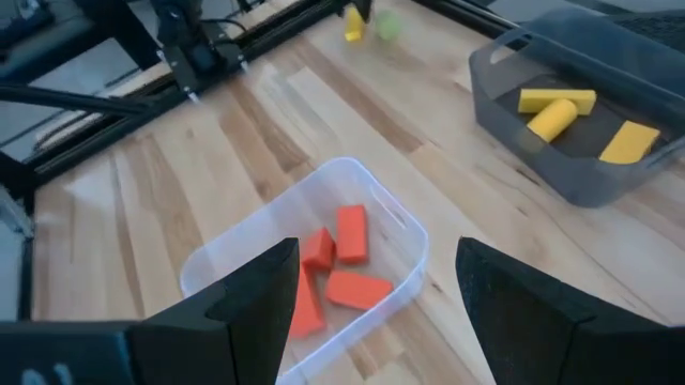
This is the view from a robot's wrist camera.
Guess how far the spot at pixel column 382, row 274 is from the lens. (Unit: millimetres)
It's 351 mm away.

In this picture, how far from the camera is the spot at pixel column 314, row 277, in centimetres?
Its depth is about 35.7 cm.

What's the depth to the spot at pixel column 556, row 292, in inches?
It's about 2.7 in away.

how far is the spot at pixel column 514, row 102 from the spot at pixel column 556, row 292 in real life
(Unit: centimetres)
41.7 cm or so.

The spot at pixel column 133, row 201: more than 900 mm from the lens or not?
No

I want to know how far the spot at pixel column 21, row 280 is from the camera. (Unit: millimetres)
The camera is 473 mm from the spot at pixel column 21, row 280.

